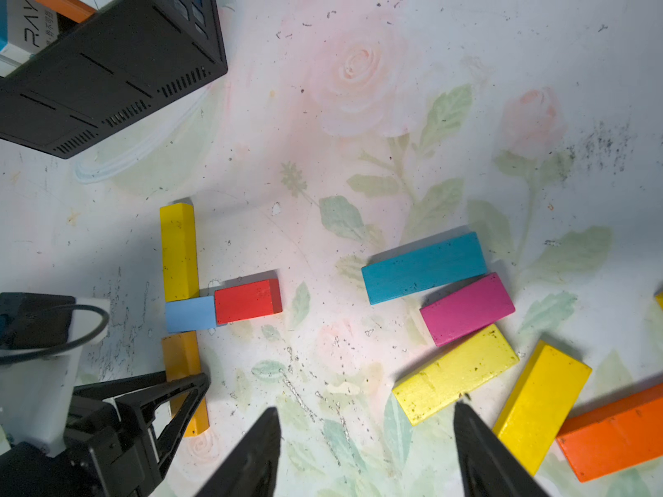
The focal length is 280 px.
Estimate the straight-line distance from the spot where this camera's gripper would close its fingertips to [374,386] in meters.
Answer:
0.14

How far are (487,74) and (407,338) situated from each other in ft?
0.67

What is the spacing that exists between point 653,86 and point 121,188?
1.630 ft

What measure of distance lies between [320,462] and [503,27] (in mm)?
362

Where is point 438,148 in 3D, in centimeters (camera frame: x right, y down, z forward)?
(8.7, -7.5, 21.9)

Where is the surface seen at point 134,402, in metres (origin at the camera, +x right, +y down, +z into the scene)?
(-0.132, 0.098, 0.201)

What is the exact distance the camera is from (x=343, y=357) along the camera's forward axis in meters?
0.24

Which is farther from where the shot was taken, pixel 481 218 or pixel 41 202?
pixel 41 202

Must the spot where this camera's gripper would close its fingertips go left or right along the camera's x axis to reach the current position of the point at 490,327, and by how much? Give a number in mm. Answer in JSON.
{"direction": "right", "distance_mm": 102}

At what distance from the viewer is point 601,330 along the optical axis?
0.560 feet

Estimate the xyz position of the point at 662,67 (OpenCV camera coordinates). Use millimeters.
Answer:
(223, -114, 168)

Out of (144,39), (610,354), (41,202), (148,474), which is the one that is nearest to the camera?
(610,354)

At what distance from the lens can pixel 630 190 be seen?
0.559ft

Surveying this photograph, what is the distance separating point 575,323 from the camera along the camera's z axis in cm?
17.6

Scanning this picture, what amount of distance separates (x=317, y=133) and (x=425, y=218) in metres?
0.12

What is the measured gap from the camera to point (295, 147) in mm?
268

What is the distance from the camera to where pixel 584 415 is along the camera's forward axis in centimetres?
16.9

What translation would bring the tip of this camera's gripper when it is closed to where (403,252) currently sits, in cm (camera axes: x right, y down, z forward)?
(5.0, -5.0, 13.1)

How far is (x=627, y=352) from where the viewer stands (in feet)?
0.54

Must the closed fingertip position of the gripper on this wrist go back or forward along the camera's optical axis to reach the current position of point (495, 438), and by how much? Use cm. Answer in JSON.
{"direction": "back", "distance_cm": 2.3}

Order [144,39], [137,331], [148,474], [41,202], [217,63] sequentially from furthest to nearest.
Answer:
[41,202]
[137,331]
[217,63]
[144,39]
[148,474]

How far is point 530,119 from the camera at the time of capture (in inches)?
7.71

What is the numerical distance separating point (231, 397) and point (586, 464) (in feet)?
0.93

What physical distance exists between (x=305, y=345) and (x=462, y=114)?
0.732ft

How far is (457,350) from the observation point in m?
0.19

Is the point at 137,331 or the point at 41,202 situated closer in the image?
the point at 137,331
